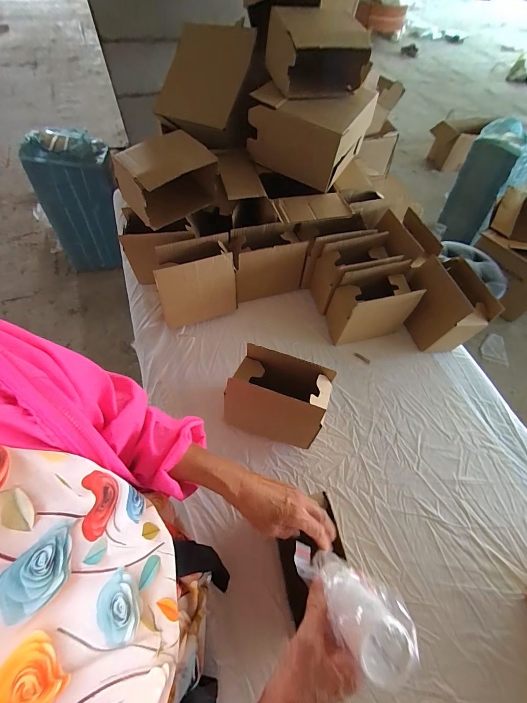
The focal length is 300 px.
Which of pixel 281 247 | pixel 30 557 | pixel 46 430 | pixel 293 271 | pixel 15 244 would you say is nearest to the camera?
pixel 30 557

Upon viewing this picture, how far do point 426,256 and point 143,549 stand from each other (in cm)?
80.2

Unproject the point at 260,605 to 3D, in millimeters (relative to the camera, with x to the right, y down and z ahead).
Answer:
(-4, 406, 477)

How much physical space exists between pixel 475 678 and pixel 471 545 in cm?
17.8

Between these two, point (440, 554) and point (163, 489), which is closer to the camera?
point (163, 489)

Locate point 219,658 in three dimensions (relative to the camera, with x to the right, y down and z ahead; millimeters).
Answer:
(-65, 456, 443)

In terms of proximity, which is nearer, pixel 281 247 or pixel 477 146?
pixel 281 247

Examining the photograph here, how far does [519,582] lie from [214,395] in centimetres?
65.1

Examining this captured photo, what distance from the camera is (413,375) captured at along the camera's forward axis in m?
0.722

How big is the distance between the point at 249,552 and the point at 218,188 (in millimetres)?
754

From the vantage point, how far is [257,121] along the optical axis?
68.6 centimetres

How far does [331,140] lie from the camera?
645 millimetres

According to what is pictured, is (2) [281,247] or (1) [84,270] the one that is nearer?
(2) [281,247]

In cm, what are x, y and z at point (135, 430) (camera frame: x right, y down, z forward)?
(-13.9, 8.6, 32.4)

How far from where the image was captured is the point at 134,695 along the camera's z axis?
0.184 metres

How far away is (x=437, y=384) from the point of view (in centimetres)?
71.5

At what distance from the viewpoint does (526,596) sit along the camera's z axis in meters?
0.502

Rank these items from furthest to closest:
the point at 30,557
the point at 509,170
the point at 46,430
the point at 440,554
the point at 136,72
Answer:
the point at 509,170 → the point at 136,72 → the point at 440,554 → the point at 46,430 → the point at 30,557

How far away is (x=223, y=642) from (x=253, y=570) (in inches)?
3.89

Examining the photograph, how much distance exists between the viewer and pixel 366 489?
1.901 ft

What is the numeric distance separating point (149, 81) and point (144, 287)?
2.411 feet

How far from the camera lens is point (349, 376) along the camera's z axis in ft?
2.300

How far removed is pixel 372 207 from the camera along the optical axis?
82.3 cm
